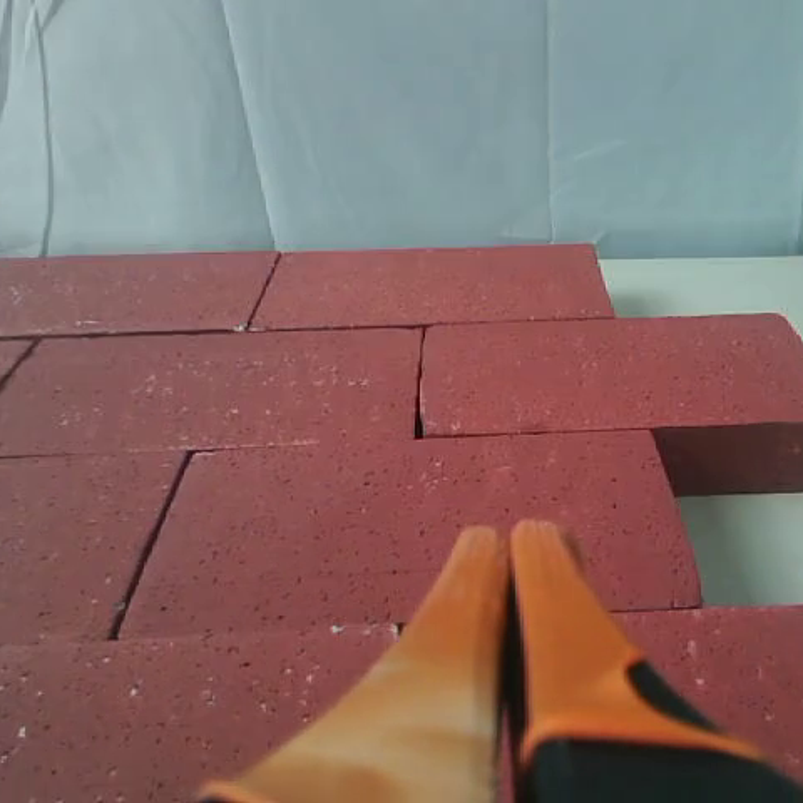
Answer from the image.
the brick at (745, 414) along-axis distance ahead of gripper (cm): 30.4
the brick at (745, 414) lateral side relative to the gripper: right
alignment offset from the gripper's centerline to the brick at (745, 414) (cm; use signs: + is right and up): (12.6, -10.7)
